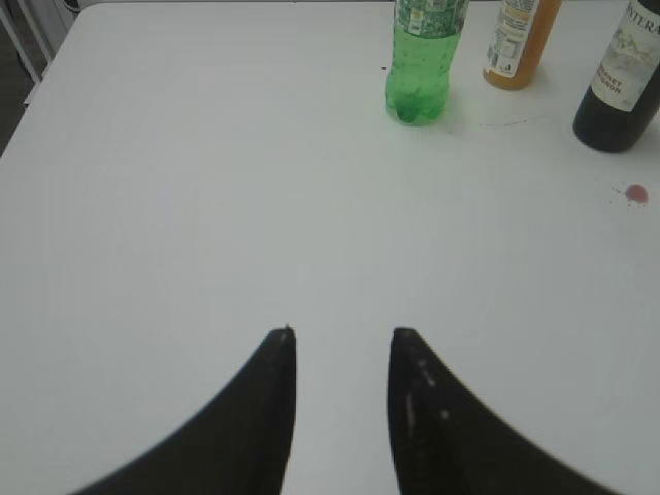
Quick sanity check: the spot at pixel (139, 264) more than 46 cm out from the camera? No.
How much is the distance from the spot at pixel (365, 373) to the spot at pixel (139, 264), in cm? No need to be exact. 17 cm.
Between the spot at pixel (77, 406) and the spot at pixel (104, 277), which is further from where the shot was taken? The spot at pixel (104, 277).
